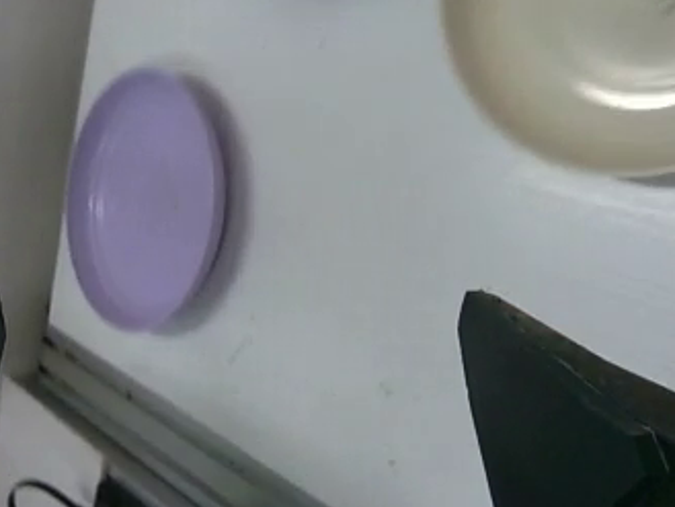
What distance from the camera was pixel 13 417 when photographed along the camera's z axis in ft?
2.495

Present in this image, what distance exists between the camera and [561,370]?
0.349 ft

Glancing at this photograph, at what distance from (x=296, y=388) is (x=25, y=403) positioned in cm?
36.1

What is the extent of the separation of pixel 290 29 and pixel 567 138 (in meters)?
0.209

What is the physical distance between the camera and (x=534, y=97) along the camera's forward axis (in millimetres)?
401

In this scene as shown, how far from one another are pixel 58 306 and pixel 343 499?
0.363 m

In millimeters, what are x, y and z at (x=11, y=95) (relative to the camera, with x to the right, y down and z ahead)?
(-301, -145, 710)

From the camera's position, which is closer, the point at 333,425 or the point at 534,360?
the point at 534,360

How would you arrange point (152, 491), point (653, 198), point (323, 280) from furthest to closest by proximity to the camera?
1. point (152, 491)
2. point (323, 280)
3. point (653, 198)

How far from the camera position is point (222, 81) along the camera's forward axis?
1.849 feet

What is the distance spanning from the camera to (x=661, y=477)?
0.079 m

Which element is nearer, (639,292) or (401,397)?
(639,292)

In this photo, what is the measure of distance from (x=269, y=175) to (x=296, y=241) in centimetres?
5.1

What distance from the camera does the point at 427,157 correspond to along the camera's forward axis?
0.444 m

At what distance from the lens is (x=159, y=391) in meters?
0.609

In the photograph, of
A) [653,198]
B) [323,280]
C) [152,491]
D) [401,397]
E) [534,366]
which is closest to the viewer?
[534,366]

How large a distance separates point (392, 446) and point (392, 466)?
11mm

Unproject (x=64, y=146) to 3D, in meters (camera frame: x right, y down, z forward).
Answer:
(-0.266, -0.104, 0.760)

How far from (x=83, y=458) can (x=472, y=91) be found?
462mm

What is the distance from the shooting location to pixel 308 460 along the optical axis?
503 mm

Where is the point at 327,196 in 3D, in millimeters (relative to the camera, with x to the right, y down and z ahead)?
(-7, -35, 493)

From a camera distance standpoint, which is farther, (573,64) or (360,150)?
(360,150)

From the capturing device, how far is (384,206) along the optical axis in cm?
46.4
